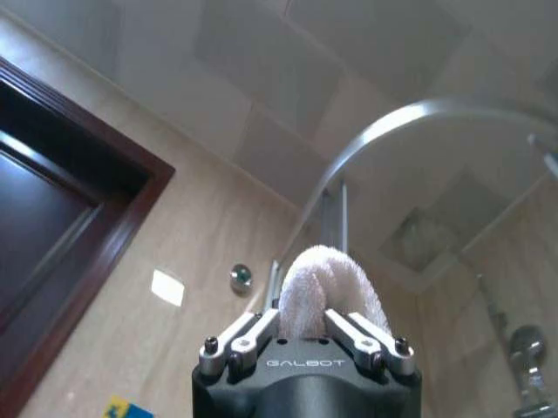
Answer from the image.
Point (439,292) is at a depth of 57.4 in.
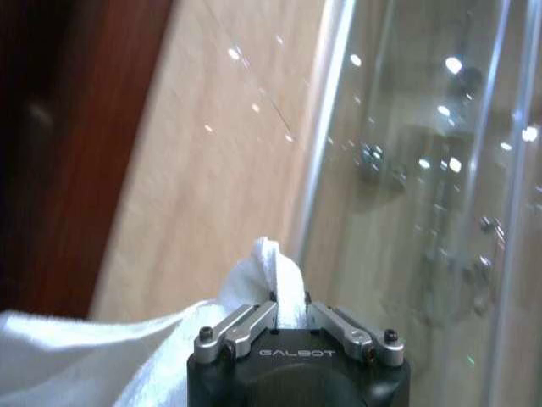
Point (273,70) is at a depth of 19.0 in.
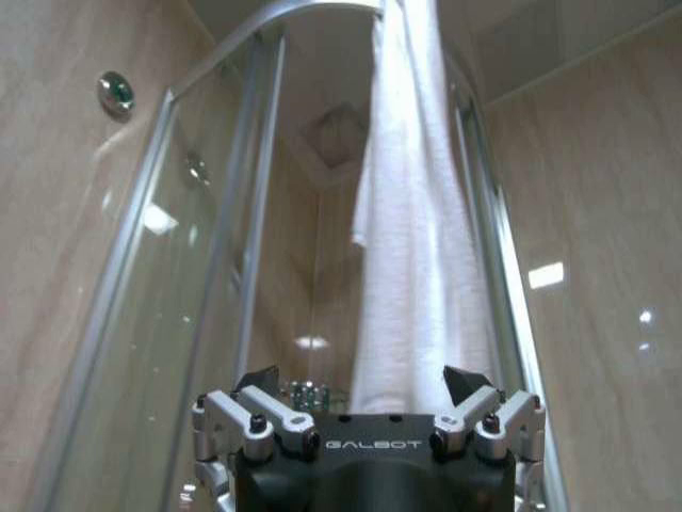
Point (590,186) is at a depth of 46.2 in.
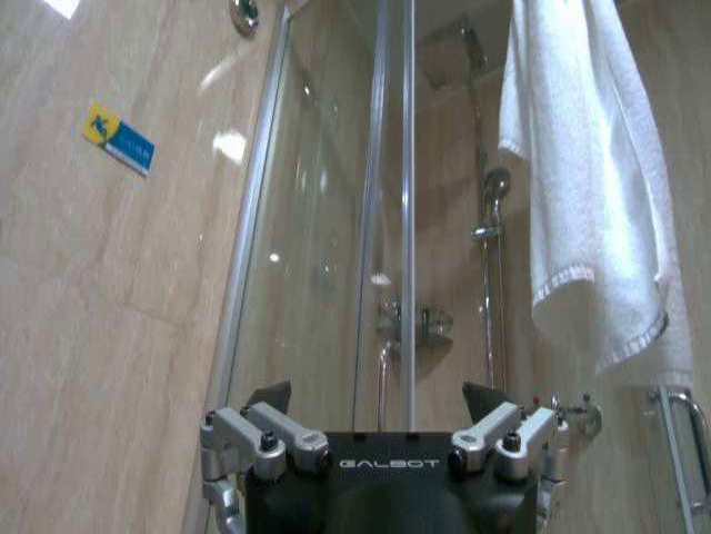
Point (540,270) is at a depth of 20.2 in.
